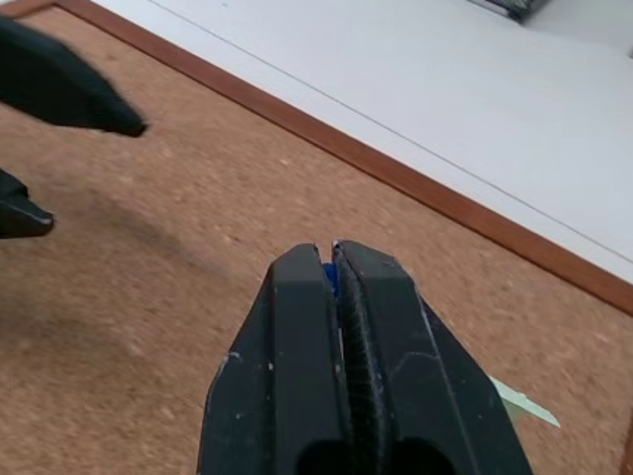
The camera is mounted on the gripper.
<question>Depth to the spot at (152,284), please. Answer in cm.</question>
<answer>About 21.3 cm</answer>
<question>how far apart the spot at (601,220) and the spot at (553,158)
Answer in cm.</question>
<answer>About 4.9 cm</answer>
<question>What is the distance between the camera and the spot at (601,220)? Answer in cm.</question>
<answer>About 31.2 cm</answer>
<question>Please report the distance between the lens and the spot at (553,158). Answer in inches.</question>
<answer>About 13.5 in</answer>
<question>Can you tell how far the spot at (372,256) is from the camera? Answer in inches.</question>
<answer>About 3.5 in</answer>
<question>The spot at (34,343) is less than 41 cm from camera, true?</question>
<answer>Yes</answer>
